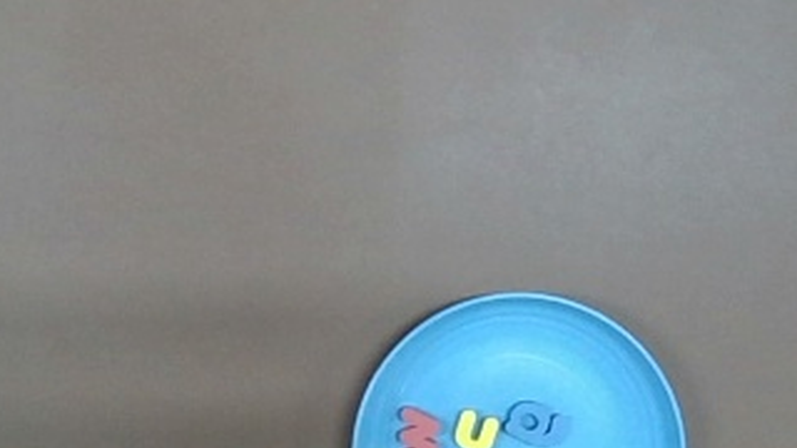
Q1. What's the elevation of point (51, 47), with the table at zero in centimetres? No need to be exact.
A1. 0 centimetres

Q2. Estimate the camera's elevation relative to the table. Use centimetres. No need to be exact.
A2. 59 centimetres

